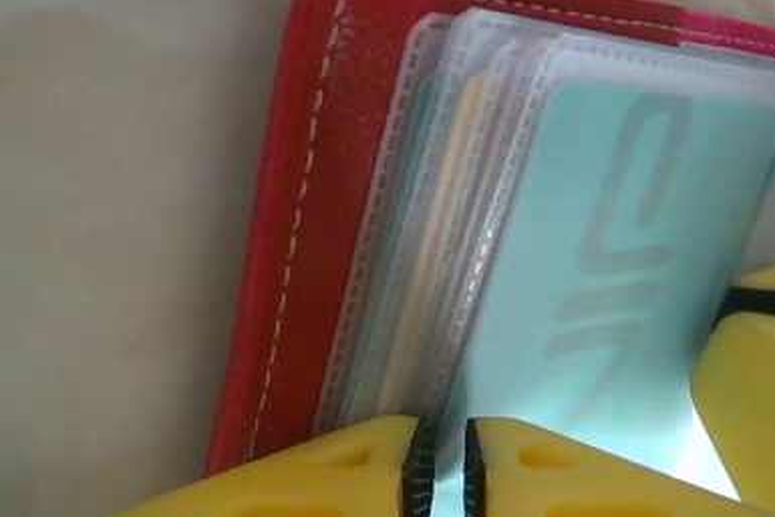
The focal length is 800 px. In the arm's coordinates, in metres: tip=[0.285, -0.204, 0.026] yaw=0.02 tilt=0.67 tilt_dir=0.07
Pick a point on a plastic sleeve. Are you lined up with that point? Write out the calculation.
Plastic sleeve: pixel (612, 57)
Going straight down, the gripper lands at: (441, 449)
Gap right in the image ~ 0.021 m
Gap up in the image ~ 0.046 m
Image right, in the arm's axes = (cos(yaw), sin(yaw)) = (cos(0.02), sin(0.02)) = (1.000, 0.020)
Image up, in the arm's axes = (-sin(yaw), cos(yaw)) = (-0.020, 1.000)
Move = gap right * image right + gap up * image up = 0.021 * (1.000, 0.020) + 0.046 * (-0.020, 1.000) = (0.020, 0.046) m
Target = tip + move = (0.285, -0.204) + (0.020, 0.046) = (0.305, -0.158) m
Length of the move = sqrt(0.020**2 + 0.046**2) = 0.050 m
Lined up (within 0.02 m)? 0.050 >= 0.02, so no
